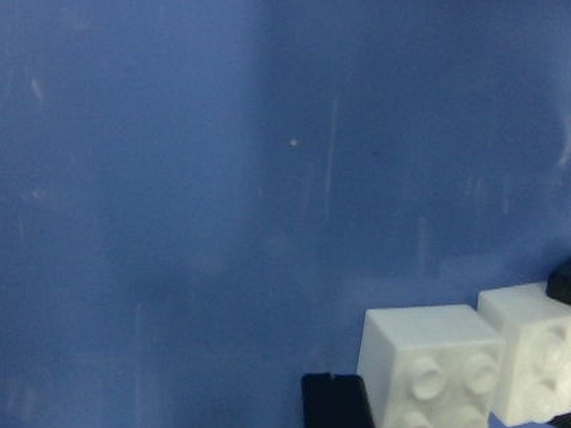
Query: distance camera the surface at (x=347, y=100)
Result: 5.9 inches
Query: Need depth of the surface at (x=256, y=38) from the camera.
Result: 5.5 inches
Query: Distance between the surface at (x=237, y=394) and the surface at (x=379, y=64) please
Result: 3.7 inches
